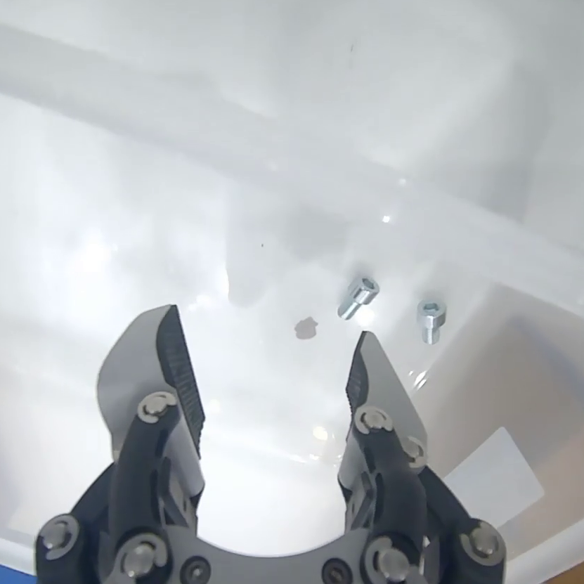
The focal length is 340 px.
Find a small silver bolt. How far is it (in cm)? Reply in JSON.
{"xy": [431, 312], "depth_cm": 15.5}
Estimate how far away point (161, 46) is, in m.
0.114
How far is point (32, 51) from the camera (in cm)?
11.7
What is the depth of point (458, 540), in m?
0.072
